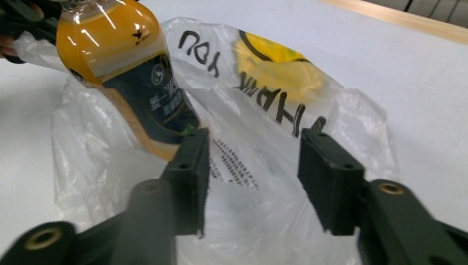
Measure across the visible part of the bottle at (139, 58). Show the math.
Physical size ≈ 4.9 cm
Edge pixels: (104, 93), (163, 35)
Size in the image = sqrt((163 - 104)^2 + (93 - 35)^2) = 83 px
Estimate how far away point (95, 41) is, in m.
0.122
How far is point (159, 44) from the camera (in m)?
0.143
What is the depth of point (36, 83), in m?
0.344
